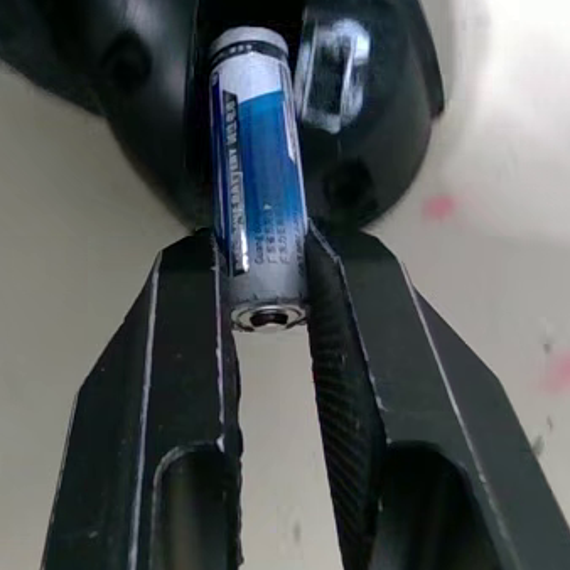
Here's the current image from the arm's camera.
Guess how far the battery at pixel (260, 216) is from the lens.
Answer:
94 mm
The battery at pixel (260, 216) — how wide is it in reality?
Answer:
13 mm
